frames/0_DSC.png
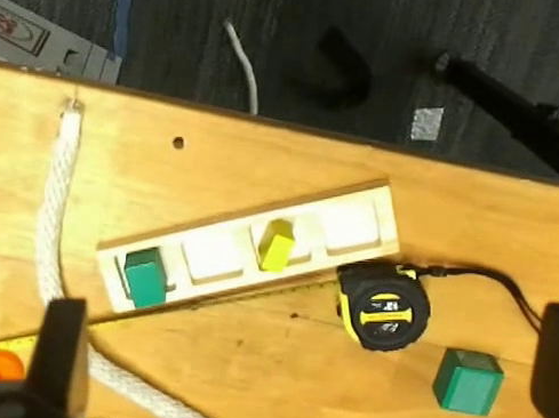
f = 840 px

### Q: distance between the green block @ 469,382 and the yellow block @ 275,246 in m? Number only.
0.180

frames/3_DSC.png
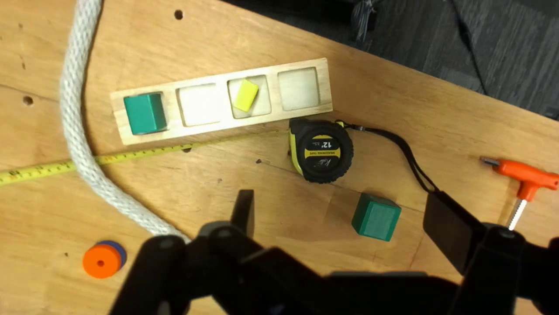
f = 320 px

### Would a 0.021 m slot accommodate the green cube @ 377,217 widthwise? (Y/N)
N

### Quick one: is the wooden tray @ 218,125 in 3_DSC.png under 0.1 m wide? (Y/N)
Y

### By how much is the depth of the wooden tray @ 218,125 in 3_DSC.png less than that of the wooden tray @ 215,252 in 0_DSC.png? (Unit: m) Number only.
0.297

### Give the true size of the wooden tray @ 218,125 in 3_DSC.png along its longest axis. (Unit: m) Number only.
0.211

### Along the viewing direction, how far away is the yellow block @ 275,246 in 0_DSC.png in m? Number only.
0.595

